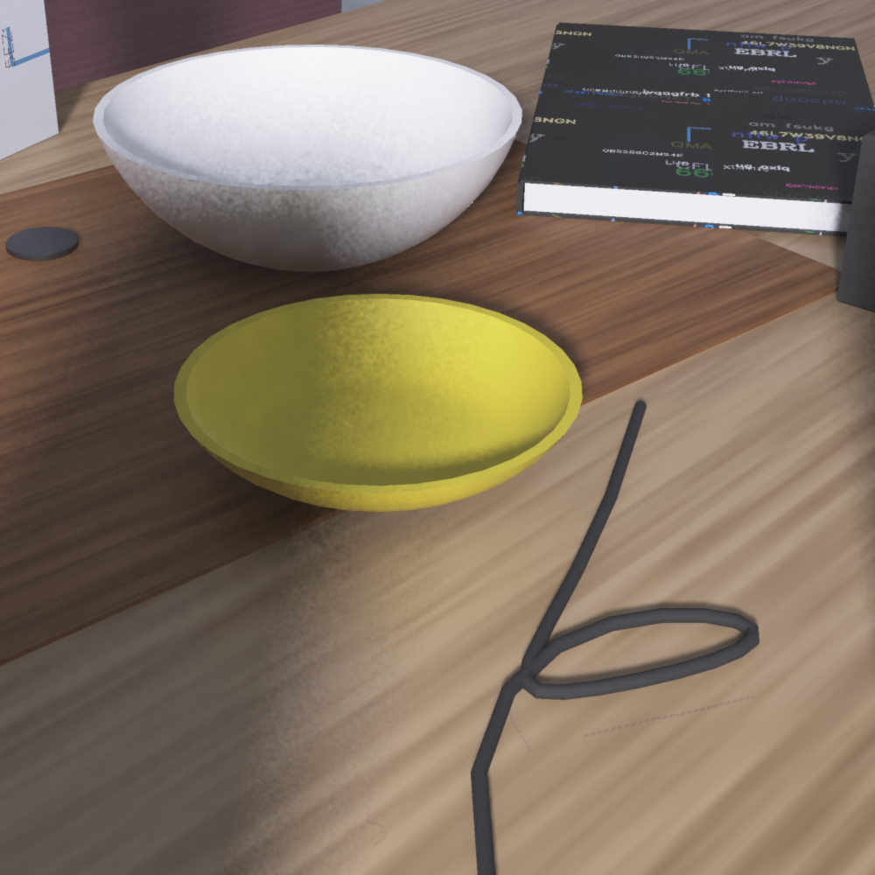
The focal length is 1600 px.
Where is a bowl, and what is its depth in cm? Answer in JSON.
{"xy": [306, 143], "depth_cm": 55.9}
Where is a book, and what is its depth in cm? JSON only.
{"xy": [697, 129], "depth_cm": 58.0}
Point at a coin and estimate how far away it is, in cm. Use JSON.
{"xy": [42, 243], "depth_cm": 51.1}
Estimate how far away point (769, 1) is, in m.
0.78
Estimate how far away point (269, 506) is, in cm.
38.6
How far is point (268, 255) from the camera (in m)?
0.48
